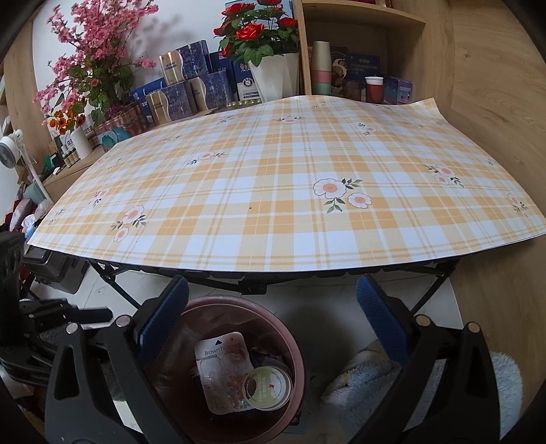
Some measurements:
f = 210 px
**Which is farther out, the spot at (x=271, y=97) or the spot at (x=306, y=62)?**
spot at (x=271, y=97)

**Can you tell if the spot at (x=222, y=194) is closer to the camera than the spot at (x=287, y=74)? (Y/N)**
Y.

**Camera distance of the spot at (x=152, y=278), in inches? Number only.**
29.9

**Which is farther from the spot the photo was taken from, the spot at (x=381, y=218) or the spot at (x=241, y=316)?**
spot at (x=241, y=316)

